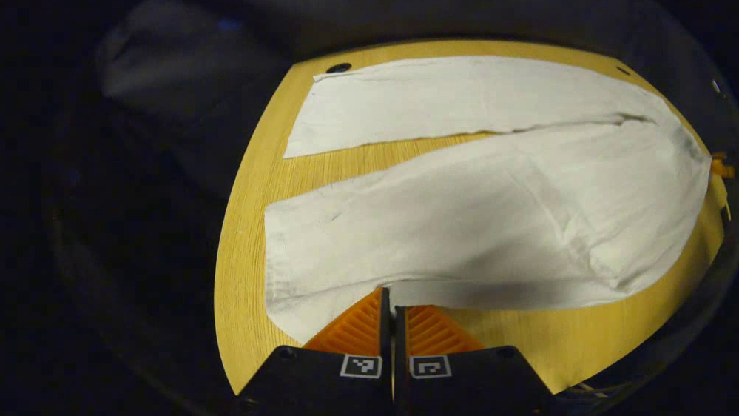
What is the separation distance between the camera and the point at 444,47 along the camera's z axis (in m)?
0.339

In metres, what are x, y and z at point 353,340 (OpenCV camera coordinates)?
(-0.010, 0.072, 0.097)

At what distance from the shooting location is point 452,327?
10.3cm

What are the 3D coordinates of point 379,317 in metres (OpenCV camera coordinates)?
(0.004, 0.070, 0.121)

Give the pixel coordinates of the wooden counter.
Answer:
(248, 221)

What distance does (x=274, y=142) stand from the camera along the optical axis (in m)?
0.311

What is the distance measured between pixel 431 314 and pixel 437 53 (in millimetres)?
452

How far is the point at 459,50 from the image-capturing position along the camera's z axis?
325 millimetres

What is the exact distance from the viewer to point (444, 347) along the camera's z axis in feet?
0.286

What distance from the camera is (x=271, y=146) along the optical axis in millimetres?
307

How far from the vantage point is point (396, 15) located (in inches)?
11.39

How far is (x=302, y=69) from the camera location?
0.410 m

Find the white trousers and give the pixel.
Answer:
(484,214)
